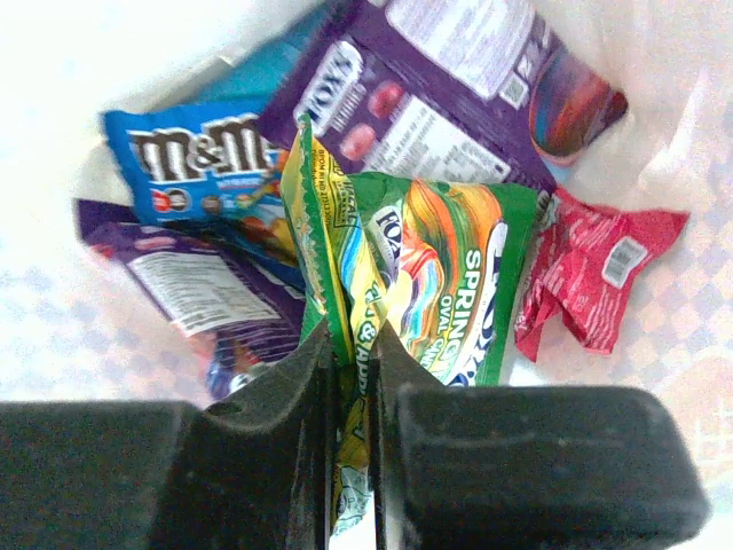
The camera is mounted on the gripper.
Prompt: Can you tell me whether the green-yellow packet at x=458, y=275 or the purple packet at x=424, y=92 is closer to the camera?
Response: green-yellow packet

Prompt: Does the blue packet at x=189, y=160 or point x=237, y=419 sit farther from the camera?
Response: blue packet at x=189, y=160

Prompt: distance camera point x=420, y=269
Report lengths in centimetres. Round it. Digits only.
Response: 16

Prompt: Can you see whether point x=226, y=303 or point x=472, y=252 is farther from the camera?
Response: point x=226, y=303

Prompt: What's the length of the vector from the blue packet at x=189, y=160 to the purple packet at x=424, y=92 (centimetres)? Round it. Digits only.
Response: 12

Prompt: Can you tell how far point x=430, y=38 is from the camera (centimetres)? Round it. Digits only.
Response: 20

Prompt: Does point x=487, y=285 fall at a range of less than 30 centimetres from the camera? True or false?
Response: True

